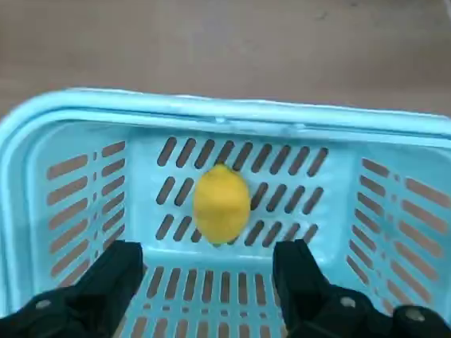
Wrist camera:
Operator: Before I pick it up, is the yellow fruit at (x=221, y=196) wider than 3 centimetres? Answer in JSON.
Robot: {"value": true}
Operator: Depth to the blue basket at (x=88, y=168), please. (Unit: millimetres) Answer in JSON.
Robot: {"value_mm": 262}
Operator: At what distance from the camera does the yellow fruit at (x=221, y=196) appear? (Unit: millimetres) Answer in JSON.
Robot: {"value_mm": 307}
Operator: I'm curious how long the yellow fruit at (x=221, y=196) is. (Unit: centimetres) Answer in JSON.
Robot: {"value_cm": 8.3}
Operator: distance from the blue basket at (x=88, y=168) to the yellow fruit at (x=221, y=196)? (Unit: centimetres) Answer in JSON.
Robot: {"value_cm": 12.5}
